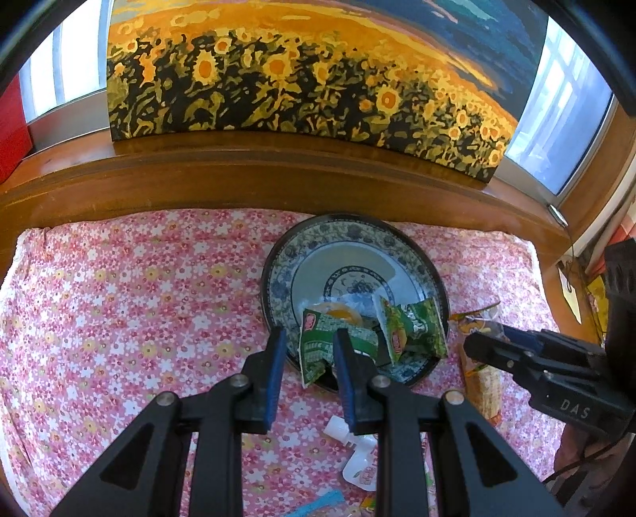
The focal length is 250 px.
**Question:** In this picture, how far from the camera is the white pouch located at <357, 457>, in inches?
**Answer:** 4.9 in.

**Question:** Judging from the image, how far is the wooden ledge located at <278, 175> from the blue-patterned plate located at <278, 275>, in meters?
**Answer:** 0.086 m.

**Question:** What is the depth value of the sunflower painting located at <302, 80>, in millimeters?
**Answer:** 166 mm.

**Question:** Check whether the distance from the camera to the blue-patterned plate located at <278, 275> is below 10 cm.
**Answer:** No.

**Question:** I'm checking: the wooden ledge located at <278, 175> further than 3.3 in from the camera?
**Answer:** Yes.

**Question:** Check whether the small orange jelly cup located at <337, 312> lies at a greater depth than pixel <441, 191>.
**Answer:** No.

